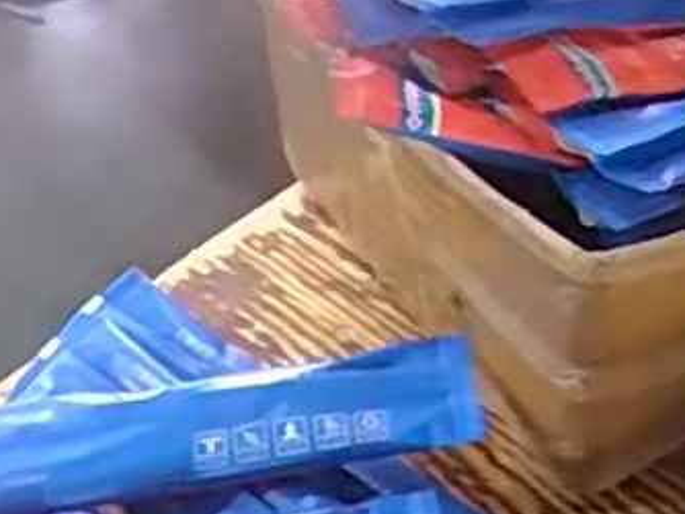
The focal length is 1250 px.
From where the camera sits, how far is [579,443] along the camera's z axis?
500mm

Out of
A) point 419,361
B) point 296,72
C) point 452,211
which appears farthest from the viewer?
point 296,72

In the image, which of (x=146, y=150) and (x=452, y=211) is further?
(x=146, y=150)

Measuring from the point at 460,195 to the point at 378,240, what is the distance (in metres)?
0.13

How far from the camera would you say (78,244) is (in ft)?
6.84

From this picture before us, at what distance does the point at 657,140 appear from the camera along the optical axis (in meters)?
0.45

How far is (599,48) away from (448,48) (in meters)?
0.06

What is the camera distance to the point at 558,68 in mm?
474

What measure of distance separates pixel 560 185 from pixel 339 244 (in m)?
0.19

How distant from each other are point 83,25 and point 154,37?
13.0 centimetres

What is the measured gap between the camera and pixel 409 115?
1.526 feet

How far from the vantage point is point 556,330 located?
455mm

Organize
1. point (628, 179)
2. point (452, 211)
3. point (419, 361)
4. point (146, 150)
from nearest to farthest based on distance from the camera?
point (628, 179)
point (452, 211)
point (419, 361)
point (146, 150)

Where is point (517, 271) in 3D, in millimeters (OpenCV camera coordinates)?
(65, 5, 455)

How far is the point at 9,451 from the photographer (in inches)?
20.62

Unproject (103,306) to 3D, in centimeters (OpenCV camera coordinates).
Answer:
(-11.2, 2.3, 60.3)

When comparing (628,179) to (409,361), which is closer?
(628,179)

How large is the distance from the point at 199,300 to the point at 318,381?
12.4 cm

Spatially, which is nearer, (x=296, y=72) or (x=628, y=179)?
(x=628, y=179)

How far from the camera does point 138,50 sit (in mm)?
2093

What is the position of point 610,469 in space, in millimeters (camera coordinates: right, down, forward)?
(112, 89, 517)

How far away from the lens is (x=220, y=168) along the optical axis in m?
2.04
